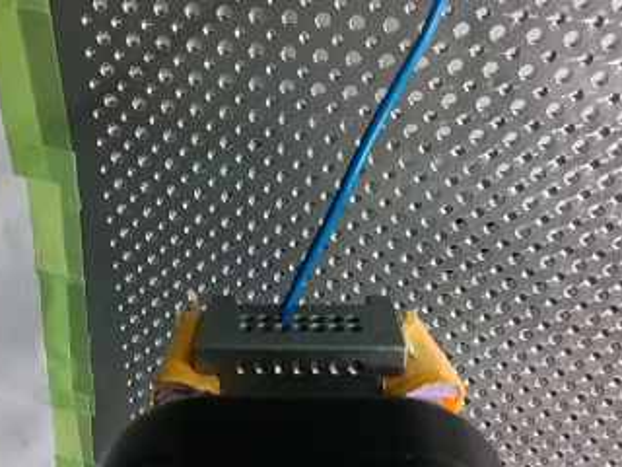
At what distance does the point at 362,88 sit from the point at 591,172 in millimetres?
149

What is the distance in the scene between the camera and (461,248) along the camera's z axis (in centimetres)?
40.2

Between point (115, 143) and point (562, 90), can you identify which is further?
point (115, 143)

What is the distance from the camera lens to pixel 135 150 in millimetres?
406

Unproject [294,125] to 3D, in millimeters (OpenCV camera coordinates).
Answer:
(-11, -70, 381)

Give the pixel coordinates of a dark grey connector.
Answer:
(300, 333)

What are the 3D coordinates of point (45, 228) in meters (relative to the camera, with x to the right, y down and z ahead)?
(-0.205, -0.004, 0.448)

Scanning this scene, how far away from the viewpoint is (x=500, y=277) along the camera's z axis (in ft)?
1.335

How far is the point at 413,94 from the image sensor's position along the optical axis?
36.3cm

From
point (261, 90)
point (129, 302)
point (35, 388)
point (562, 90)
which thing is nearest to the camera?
point (562, 90)

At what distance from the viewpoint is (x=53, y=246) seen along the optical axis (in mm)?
455

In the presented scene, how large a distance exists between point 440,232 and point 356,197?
62 millimetres

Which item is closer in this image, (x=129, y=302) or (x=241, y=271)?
(x=241, y=271)

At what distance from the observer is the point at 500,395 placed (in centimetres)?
45.3

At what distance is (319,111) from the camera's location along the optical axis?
37.4 centimetres

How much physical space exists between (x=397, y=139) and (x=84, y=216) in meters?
0.239

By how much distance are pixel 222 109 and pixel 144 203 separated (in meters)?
0.095

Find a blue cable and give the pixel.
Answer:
(354,162)

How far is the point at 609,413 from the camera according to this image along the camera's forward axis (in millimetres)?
444
